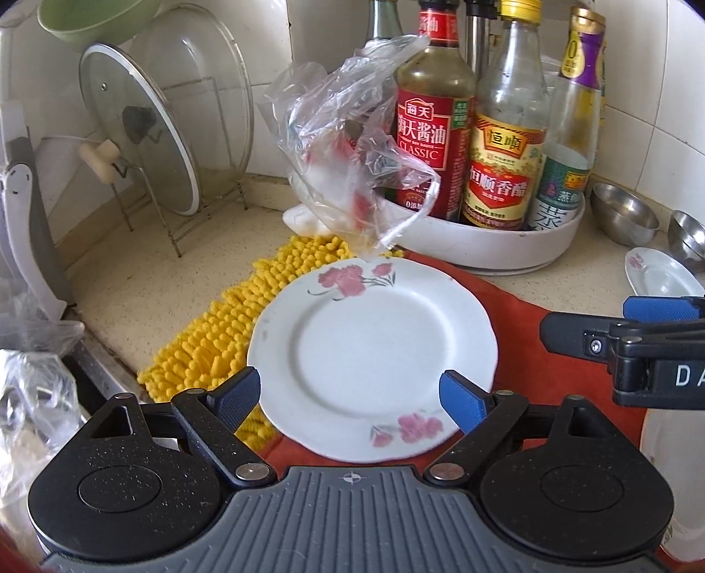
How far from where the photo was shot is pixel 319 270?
0.28 m

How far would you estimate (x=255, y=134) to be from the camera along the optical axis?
0.33 m

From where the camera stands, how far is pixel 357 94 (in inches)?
7.56

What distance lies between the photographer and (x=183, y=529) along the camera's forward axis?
0.135 feet

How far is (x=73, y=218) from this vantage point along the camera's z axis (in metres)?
0.35

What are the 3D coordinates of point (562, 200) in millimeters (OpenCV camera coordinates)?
(198, -91, 253)

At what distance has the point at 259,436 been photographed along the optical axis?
19.3 centimetres

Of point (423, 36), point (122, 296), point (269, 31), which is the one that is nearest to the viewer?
point (423, 36)

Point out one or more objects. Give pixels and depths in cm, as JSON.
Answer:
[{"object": "white turntable tray", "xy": [507, 247], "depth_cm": 27.0}, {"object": "yellow mat", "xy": [229, 325], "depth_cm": 25.6}, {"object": "red cloth", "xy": [519, 325], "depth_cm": 25.4}, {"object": "crumpled plastic bag", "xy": [347, 145], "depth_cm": 21.3}]

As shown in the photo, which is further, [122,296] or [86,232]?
[86,232]

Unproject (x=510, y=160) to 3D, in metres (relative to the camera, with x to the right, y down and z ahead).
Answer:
(0.125, -0.107, 0.222)

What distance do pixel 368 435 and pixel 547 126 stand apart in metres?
0.27

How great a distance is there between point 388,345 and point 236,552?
0.671 feet

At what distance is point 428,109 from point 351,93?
61 mm

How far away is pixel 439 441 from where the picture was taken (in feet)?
0.56

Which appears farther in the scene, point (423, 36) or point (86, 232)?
point (86, 232)

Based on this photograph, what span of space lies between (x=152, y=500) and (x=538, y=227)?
1.139 ft

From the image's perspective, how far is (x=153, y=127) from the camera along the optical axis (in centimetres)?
30.6
